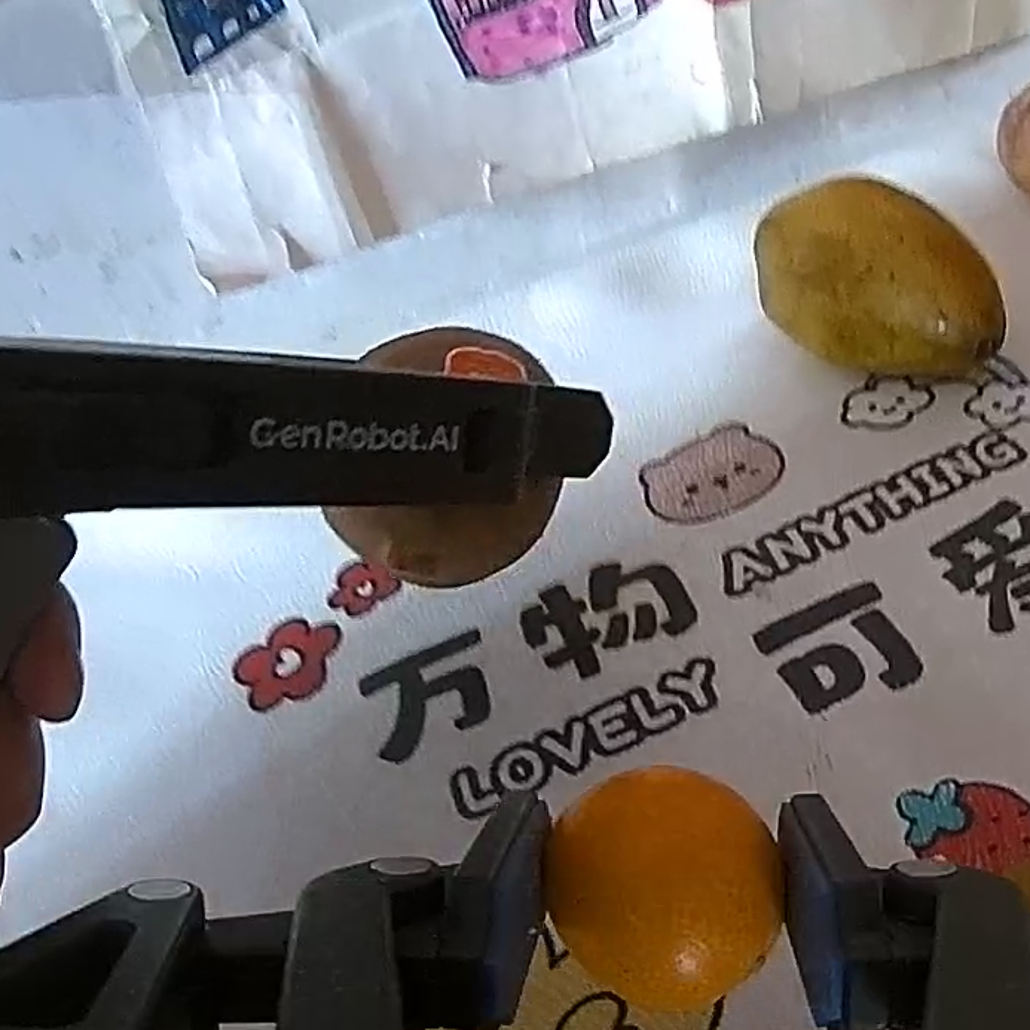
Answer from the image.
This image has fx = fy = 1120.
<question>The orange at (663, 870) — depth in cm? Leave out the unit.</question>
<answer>12.5</answer>
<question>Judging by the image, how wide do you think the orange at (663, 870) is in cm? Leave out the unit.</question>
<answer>2.8</answer>
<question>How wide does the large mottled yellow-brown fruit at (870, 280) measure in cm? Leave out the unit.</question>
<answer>6.5</answer>
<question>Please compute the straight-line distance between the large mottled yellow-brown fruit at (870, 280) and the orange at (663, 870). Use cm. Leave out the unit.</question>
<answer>19.7</answer>
